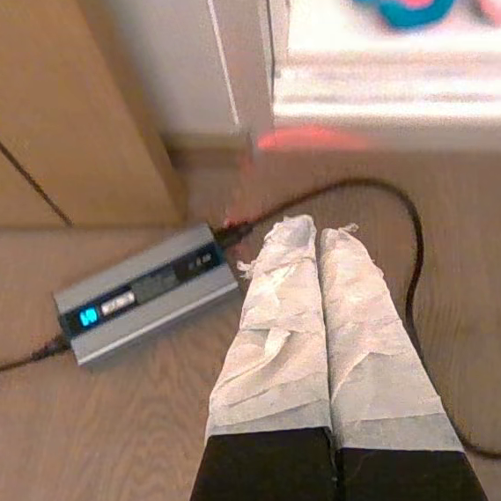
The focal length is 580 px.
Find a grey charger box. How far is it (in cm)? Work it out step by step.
Pixel: (124, 303)
Endpoints: (64, 334), (223, 255)
Apparent span = √((223 − 64)² + (334 − 255)²) = 178 px
True span ≈ 22.6 cm
Distance from the camera = focal length × true span / apparent span = 580 × 22.6 / 178 = 73.6 cm
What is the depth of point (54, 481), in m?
0.718
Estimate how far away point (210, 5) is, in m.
0.604
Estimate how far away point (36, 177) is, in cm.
69.1
